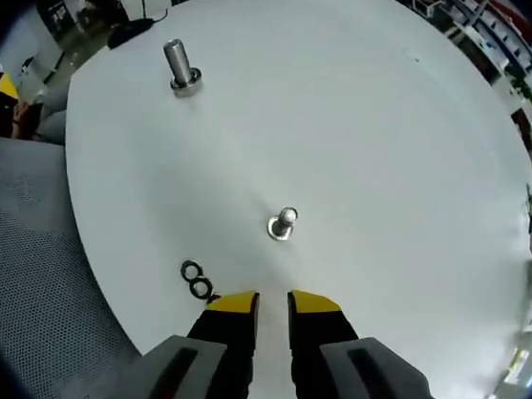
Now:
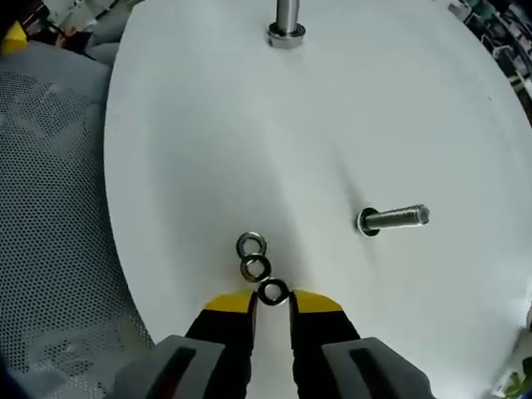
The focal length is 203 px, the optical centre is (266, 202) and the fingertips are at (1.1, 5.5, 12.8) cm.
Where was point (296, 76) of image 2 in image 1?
[199, 119]
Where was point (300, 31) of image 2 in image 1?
[196, 76]
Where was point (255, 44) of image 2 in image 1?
[163, 98]
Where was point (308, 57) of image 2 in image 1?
[210, 97]
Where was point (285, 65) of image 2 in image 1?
[191, 111]
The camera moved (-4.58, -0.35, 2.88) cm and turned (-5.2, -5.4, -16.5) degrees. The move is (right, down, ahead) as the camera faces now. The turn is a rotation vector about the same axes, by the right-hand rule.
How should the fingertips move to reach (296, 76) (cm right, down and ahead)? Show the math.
In image 1: (199, 119)
Lens distortion: too large to triangulate
Depth ≈ 14.5 cm
Right of the camera ≈ 2.6 cm
Down from the camera ≈ -10.6 cm
Offset = (right, down, depth) - fingertips = (2.6, -10.6, 14.5) - (1.1, 5.5, 12.8) = (1.5, -16.1, 1.7) cm
If I closed now, would that point be between the fingertips? no
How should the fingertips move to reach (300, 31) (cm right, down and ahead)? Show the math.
In image 1: (196, 76)
Lens distortion: too large to triangulate
Depth ≈ 13.5 cm
Right of the camera ≈ 3.2 cm
Down from the camera ≈ -15.8 cm
Offset = (right, down, depth) - fingertips = (3.2, -15.8, 13.5) - (1.1, 5.5, 12.8) = (2.1, -21.3, 0.7) cm
If I closed now, would that point be between the fingertips? no
